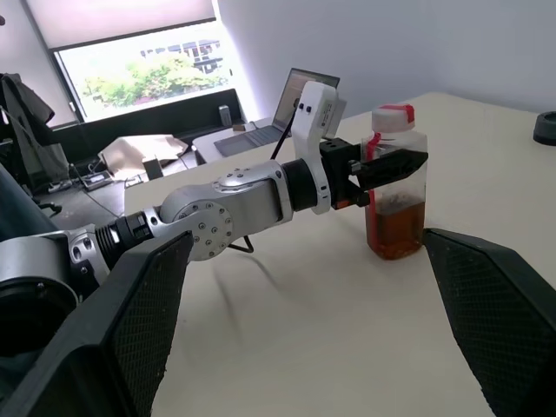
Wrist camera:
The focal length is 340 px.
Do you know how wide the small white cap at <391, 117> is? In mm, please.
It measures about 38 millimetres.

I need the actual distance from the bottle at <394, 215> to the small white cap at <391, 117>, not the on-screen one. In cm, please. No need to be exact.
I get 10 centimetres.

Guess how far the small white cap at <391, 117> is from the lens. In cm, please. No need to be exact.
Roughly 32 centimetres.

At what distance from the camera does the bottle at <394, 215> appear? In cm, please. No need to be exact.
I'd say 35 centimetres.

